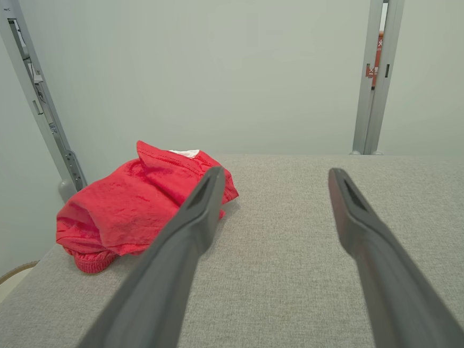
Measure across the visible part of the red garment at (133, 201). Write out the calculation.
Real size ~ 16.3 cm
Edges: (71, 254), (187, 157)
Apparent size = sqrt((187 - 71)**2 + (254 - 157)**2) = 151 px
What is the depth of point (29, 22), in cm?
71.1
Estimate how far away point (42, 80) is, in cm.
79.0
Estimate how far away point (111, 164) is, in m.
0.919
